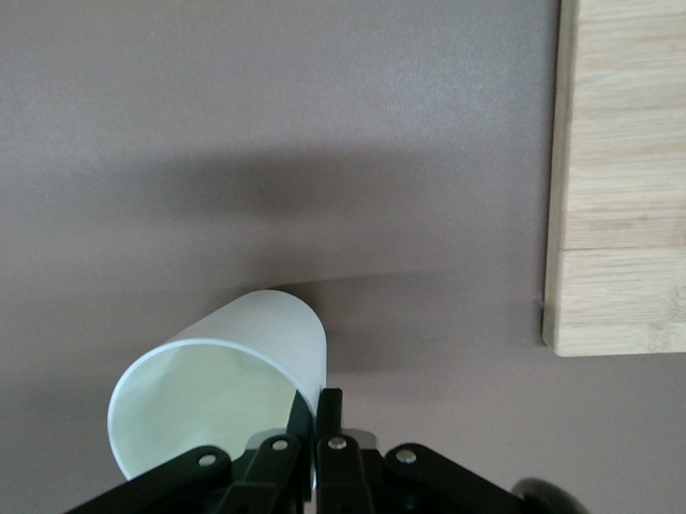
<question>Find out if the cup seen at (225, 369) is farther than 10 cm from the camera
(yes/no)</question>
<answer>Yes.</answer>
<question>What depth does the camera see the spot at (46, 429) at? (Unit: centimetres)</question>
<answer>24.0 cm.</answer>
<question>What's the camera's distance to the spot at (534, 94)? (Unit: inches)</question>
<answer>7.1 in.</answer>
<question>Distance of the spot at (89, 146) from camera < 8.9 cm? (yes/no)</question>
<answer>No.</answer>
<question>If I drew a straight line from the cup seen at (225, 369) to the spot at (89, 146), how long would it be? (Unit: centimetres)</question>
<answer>12.6 cm.</answer>
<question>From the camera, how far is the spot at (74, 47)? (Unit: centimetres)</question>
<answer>18.3 cm.</answer>
